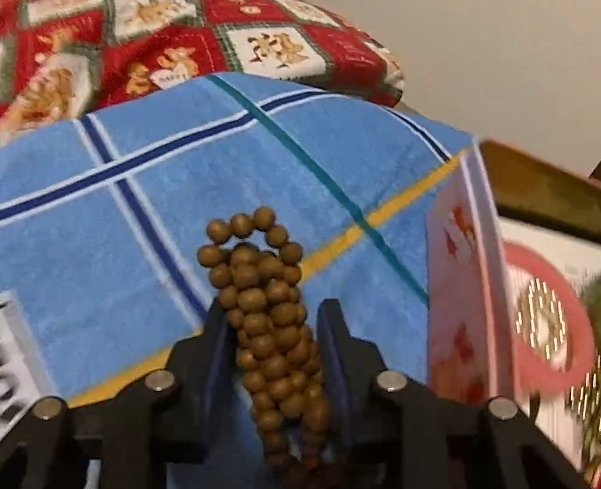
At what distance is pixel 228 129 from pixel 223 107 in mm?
17

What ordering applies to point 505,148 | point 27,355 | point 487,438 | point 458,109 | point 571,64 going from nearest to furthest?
point 487,438 < point 27,355 < point 505,148 < point 571,64 < point 458,109

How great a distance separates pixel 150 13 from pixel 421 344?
307 mm

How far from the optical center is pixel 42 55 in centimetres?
19.3

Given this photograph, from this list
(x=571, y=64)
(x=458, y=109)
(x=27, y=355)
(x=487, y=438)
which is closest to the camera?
(x=487, y=438)

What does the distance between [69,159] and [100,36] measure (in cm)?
14.0

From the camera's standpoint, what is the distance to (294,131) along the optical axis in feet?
0.576

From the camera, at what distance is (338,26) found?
1.284 ft

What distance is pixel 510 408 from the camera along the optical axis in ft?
0.223

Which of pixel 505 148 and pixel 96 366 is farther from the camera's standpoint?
pixel 505 148

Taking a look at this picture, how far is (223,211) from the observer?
14.6 centimetres

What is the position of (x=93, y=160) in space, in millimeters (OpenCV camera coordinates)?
(-88, -35, 141)

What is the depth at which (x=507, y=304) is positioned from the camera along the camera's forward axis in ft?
0.315

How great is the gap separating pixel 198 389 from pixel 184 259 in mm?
65

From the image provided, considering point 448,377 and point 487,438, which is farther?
point 448,377

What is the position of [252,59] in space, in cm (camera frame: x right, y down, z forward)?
(-3.4, -13.8, 25.7)

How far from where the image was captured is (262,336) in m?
0.103

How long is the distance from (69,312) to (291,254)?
7.9 cm

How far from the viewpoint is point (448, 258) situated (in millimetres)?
139

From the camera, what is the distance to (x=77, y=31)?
20.9cm

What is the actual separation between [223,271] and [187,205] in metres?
0.048

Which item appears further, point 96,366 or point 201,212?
point 201,212

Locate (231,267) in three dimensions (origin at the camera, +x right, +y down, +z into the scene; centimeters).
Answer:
(-2.0, 0.7, 10.8)
